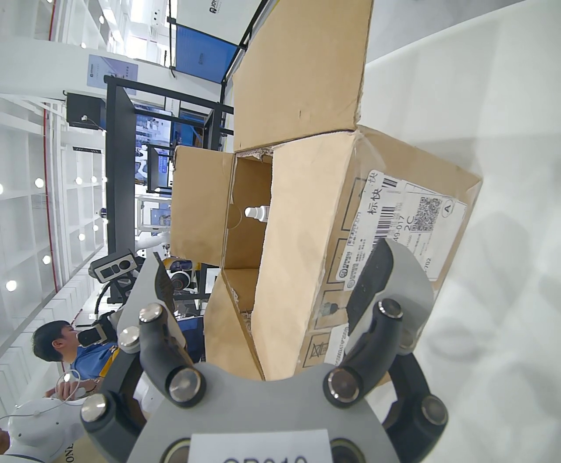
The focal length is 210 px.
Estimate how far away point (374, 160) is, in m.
0.119
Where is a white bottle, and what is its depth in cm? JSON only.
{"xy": [260, 212], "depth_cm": 33.5}
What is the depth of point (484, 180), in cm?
17.3
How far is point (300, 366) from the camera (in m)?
0.155
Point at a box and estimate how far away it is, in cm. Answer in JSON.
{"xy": [215, 185], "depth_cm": 39.8}
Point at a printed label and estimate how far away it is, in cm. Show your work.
Position in the image: (299, 446)
Edges: (190, 446), (330, 446)
Size in pixels = 330 - 190 = 140 px
Real size ≈ 3.2 cm
Depth = focal length · real size / size in pixels = 210 · 3.2 / 140 = 4.8 cm
